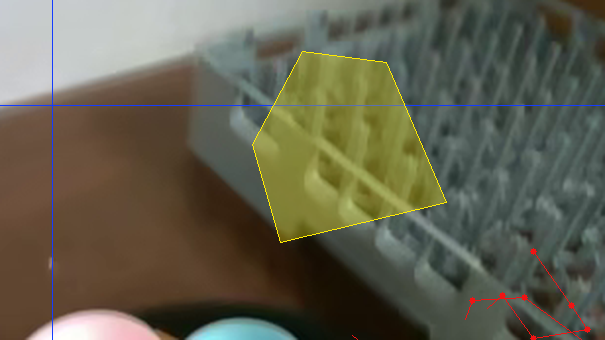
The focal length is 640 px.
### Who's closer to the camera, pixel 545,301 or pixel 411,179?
Pixel 545,301.

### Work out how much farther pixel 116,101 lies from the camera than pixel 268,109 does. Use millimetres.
Roughly 138 mm.

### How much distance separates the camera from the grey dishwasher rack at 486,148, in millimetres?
Roughly 663 mm.

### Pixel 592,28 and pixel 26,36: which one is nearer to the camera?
Pixel 26,36.

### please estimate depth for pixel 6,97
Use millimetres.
Roughly 649 mm.

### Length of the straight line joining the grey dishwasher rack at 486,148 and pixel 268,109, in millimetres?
Roughly 250 mm.

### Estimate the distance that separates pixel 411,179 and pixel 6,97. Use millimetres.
Roughly 397 mm.

